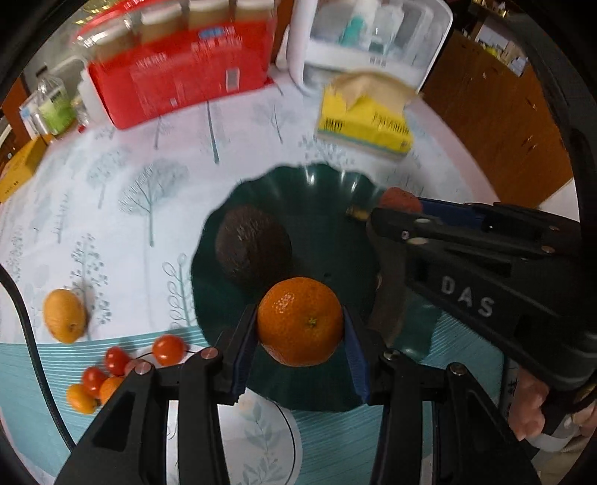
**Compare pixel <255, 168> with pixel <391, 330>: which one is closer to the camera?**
The nearer one is pixel <391, 330>.

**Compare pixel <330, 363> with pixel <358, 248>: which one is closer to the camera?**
The nearer one is pixel <330, 363>.

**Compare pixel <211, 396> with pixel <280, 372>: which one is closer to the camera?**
The nearer one is pixel <211, 396>.

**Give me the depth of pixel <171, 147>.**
Roughly 24.9 centimeters from the viewpoint.

